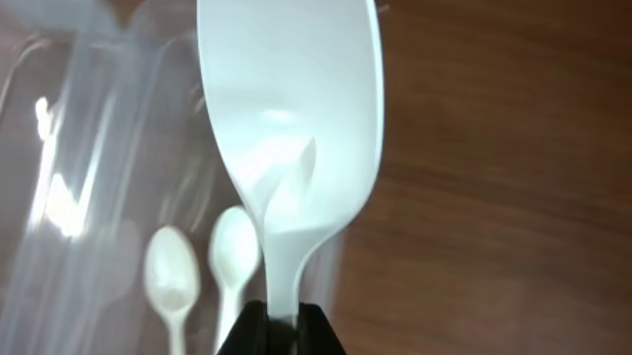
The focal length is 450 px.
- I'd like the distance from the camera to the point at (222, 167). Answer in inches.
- 12.8 inches
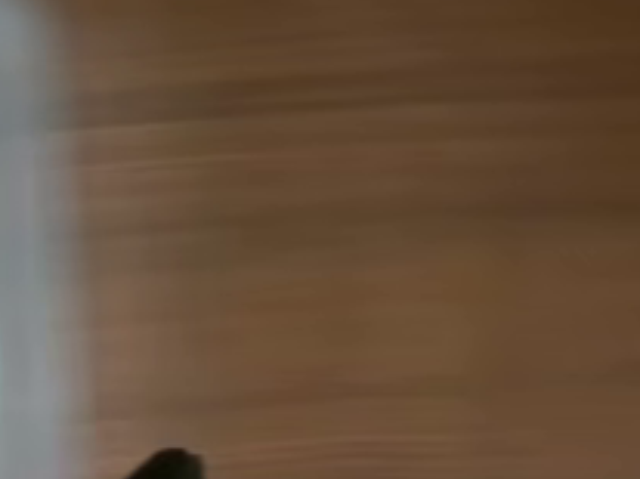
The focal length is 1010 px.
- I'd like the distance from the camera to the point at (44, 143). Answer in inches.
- 14.2 inches
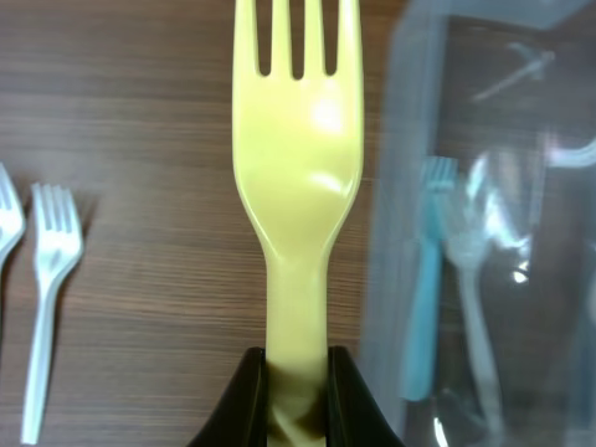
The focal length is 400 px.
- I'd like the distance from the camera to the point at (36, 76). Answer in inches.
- 10.1 inches
